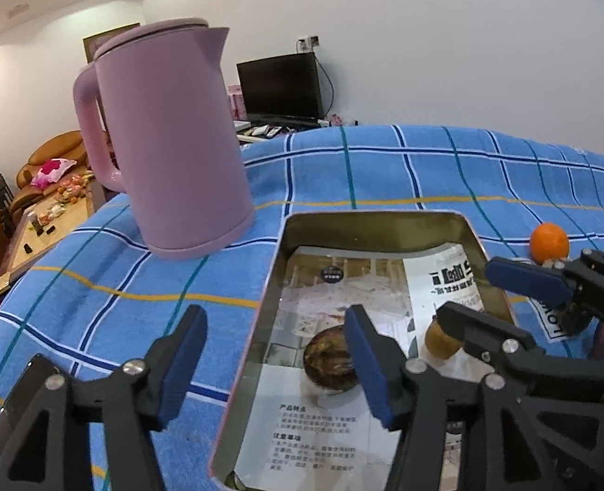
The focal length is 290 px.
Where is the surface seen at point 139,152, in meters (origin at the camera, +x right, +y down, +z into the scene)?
(-0.143, -0.083, 0.215)

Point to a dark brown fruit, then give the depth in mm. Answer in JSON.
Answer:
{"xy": [327, 361], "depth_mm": 148}

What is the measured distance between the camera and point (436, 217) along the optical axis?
215 mm

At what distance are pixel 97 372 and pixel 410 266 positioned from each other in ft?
0.88

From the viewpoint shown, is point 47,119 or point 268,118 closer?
point 268,118

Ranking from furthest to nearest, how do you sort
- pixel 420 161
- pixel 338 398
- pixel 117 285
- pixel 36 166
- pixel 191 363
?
pixel 36 166, pixel 420 161, pixel 117 285, pixel 338 398, pixel 191 363

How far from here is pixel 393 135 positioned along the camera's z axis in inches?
14.19

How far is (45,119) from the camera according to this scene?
2.34m

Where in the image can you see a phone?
[10, 415]

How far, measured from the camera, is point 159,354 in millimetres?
80

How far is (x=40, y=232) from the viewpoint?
1.08 metres

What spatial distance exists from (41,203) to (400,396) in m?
2.33

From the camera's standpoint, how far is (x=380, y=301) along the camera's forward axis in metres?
0.21

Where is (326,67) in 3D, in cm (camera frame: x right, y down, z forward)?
(17.8, -111.8, 155.0)

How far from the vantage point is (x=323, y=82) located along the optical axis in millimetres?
1627

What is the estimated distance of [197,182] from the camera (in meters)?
0.24

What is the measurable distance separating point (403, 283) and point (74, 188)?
2.06 meters

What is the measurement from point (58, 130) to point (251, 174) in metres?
4.10

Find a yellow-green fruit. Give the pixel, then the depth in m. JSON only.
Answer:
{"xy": [439, 340], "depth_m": 0.148}

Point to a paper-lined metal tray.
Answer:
[278, 284]

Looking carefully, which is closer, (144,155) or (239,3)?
(144,155)

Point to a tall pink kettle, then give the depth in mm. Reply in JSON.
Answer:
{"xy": [171, 134], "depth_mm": 212}
